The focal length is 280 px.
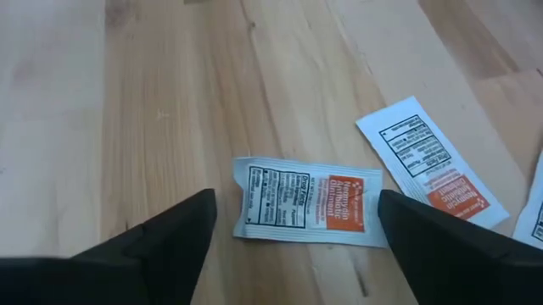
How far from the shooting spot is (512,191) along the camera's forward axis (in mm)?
113

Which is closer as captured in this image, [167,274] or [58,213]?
[167,274]

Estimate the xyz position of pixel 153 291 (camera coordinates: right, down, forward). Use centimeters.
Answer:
(-2.7, 3.2, 6.3)

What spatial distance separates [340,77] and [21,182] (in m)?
0.146

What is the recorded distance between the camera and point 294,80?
0.132m

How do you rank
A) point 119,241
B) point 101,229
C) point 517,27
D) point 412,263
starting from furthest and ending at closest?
1. point 517,27
2. point 101,229
3. point 412,263
4. point 119,241

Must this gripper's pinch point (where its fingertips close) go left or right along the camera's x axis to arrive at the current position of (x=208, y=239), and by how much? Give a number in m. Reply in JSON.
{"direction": "left", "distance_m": 0.033}

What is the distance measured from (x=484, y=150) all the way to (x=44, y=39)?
0.215m

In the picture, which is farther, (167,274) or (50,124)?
(50,124)

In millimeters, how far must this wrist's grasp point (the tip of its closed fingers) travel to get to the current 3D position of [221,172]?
34

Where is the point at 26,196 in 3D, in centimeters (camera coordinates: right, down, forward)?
(-9.9, 1.8, 11.0)

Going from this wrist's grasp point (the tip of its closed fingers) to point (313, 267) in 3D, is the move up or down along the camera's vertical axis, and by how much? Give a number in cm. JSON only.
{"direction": "down", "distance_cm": 2.5}

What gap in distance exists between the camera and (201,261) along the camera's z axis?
0.301 ft

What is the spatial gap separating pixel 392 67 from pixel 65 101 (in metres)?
0.155

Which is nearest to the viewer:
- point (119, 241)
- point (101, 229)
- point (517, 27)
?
point (119, 241)

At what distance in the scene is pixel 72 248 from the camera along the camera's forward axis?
0.104 meters

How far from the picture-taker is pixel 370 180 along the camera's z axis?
112mm

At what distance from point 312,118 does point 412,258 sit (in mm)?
68

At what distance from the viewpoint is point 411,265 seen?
0.281 feet

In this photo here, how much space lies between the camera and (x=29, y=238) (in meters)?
0.104

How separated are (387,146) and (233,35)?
0.306 feet

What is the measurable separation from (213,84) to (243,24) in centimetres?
3.9

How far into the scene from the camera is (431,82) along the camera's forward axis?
0.432ft

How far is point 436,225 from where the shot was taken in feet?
0.246

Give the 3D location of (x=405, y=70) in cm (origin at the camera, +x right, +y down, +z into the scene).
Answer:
(6.5, -4.0, 13.4)

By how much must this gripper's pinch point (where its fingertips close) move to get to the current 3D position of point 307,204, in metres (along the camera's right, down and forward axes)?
(0.003, 0.002, -0.001)

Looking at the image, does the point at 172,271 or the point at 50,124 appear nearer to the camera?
the point at 172,271
